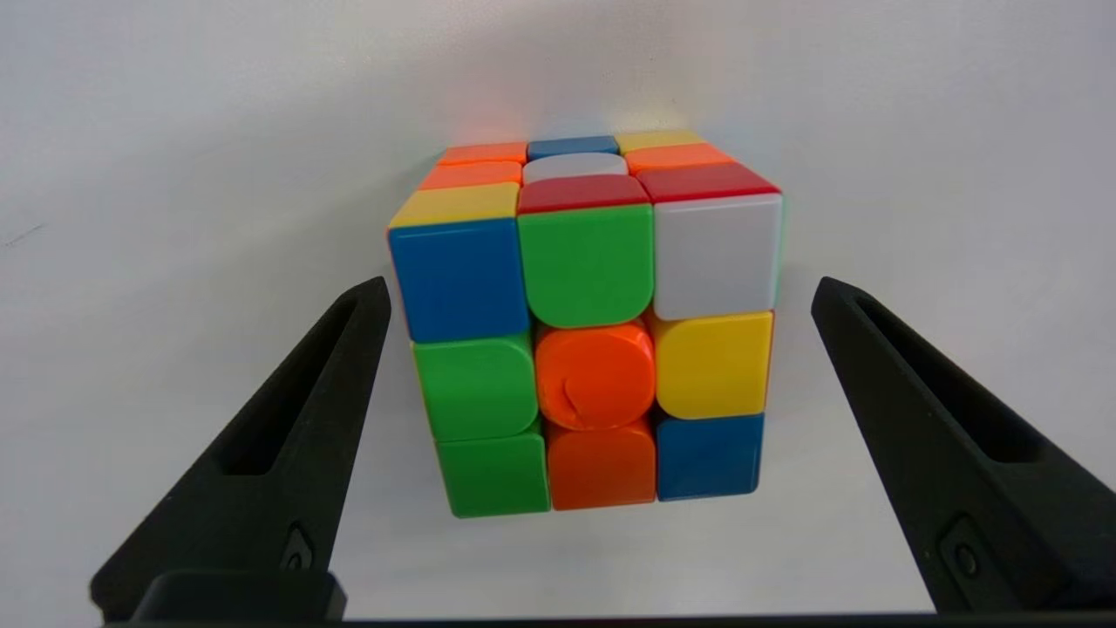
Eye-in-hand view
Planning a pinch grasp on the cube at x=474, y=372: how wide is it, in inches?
roughly 0.7in

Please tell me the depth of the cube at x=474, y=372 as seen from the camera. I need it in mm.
About 88mm from the camera.

